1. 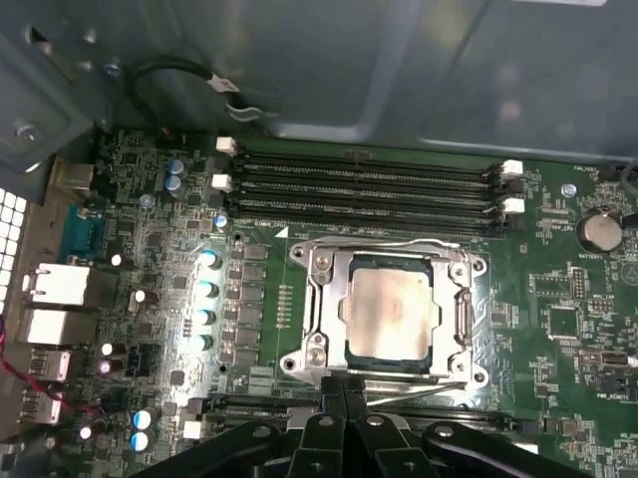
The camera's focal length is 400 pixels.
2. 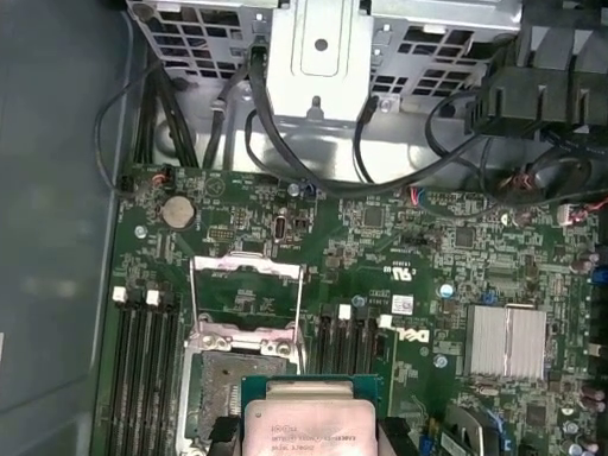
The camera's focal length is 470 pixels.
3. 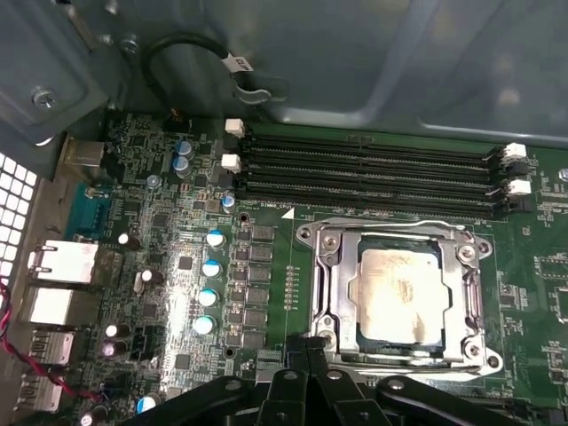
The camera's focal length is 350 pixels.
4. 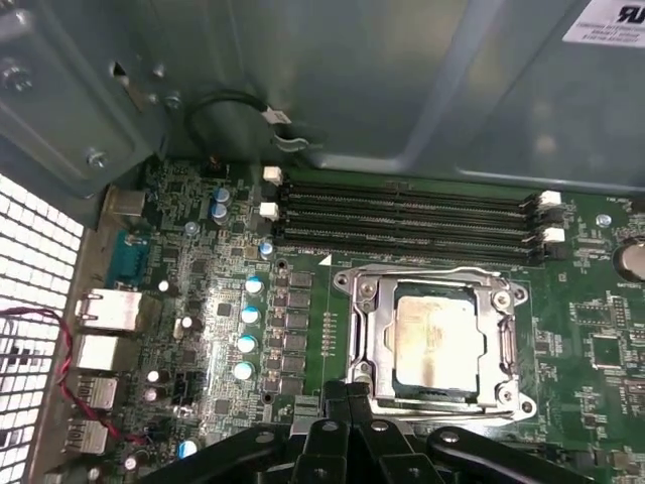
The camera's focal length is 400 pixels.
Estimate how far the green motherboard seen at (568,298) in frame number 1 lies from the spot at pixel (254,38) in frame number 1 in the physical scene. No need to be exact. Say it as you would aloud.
twenty centimetres

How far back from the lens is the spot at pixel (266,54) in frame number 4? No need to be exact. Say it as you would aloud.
fifteen centimetres

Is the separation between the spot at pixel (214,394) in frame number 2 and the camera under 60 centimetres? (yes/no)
yes

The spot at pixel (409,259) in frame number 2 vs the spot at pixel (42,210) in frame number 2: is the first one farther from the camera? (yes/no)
yes

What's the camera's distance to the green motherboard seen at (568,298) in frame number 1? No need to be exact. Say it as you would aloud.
twenty-one centimetres

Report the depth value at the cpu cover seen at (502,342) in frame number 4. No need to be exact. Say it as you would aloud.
twenty centimetres

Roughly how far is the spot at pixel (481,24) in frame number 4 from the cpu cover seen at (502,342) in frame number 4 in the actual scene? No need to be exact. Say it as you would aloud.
fourteen centimetres

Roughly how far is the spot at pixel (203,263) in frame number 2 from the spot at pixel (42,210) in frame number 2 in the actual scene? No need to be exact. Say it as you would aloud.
ten centimetres

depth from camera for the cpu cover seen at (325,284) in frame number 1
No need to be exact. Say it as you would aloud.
twenty centimetres

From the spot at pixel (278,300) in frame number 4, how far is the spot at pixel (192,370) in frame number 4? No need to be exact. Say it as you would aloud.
five centimetres

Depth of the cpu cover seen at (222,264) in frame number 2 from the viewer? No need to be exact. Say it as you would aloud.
twenty-nine centimetres

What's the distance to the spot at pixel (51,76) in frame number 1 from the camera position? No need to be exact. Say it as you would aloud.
fourteen centimetres

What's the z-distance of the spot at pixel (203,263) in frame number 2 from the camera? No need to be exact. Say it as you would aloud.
twenty-nine centimetres

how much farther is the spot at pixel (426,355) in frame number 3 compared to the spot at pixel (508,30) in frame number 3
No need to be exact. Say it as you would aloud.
four centimetres

